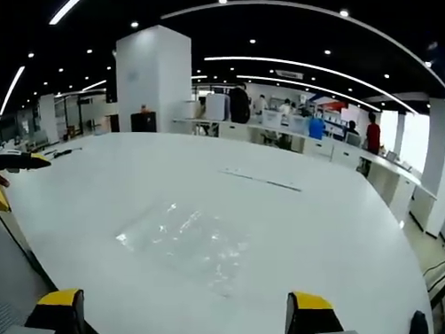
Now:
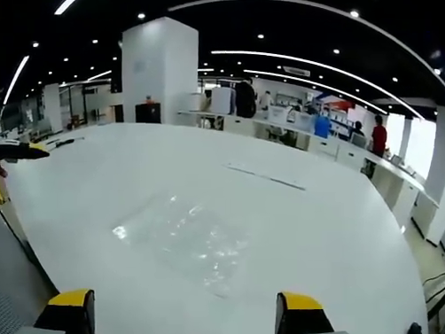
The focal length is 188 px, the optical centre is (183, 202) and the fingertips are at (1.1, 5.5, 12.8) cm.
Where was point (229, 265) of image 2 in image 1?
[231, 266]
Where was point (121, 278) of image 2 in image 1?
[124, 283]
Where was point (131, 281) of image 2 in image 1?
[135, 285]
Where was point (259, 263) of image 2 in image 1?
[260, 263]
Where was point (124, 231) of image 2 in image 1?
[126, 238]
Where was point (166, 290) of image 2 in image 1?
[170, 292]
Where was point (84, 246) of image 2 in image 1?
[87, 254]
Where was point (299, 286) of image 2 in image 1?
[301, 284]
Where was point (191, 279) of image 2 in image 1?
[194, 281]
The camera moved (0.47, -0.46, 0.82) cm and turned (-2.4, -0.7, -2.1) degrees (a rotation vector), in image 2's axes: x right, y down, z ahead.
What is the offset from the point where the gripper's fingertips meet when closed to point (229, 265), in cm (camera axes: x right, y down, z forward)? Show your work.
Same point in image 1: (231, 266)
Lens distortion: small
With the camera's turn undone = (231, 266) rotated by (2.4, 0.7, 2.1) degrees = (231, 259)
Shift in y = 259 − 265 = -6 px, too small to triangulate
Depth ≈ 26.8 cm
Right of the camera ≈ 6.9 cm
Down from the camera ≈ 9.6 cm
From the fingertips = (right, down, depth) − fingertips = (6.9, 9.6, 26.8) − (1.1, 5.5, 12.8) = (5.8, 4.1, 14.0) cm
Would closing now pinch that exact spot? no
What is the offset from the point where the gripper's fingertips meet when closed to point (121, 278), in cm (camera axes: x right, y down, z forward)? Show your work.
Same point in image 1: (124, 283)
Lens distortion: too large to triangulate
Depth ≈ 24.2 cm
Right of the camera ≈ -9.0 cm
Down from the camera ≈ 10.9 cm
From the fingertips = (right, down, depth) − fingertips = (-9.0, 10.9, 24.2) − (1.1, 5.5, 12.8) = (-10.1, 5.4, 11.4) cm
Would closing now pinch that exact spot? no
